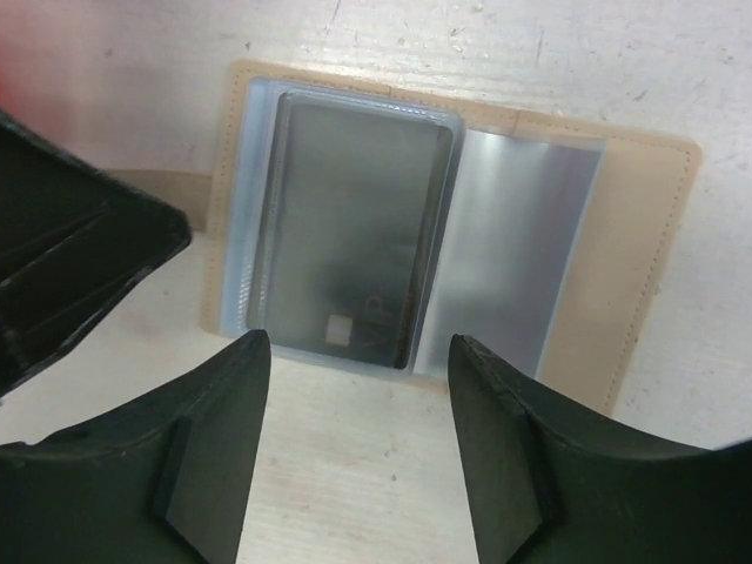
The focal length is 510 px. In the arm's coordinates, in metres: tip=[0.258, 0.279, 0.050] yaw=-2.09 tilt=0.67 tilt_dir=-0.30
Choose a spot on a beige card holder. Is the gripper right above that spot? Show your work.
Beige card holder: pixel (650, 165)
Where the gripper would land: (379, 303)
Offset right in the picture ≈ 0.090 m
Offset up in the picture ≈ 0.052 m
Picture right, in the arm's axes = (cos(yaw), sin(yaw)) = (cos(-2.09), sin(-2.09)) = (-0.496, -0.868)
Picture up, in the arm's axes = (-sin(yaw), cos(yaw)) = (0.868, -0.496)
Move = offset right · picture right + offset up · picture up = 0.090 · (-0.496, -0.868) + 0.052 · (0.868, -0.496) = (0.000, -0.104) m
New position = tip + move = (0.258, 0.279) + (0.000, -0.104) = (0.258, 0.175) m
Distance to move = √(0.000² + (-0.104)²) = 0.104 m
Lined up (within 0.02 m)? 0.104 ≥ 0.02, so no
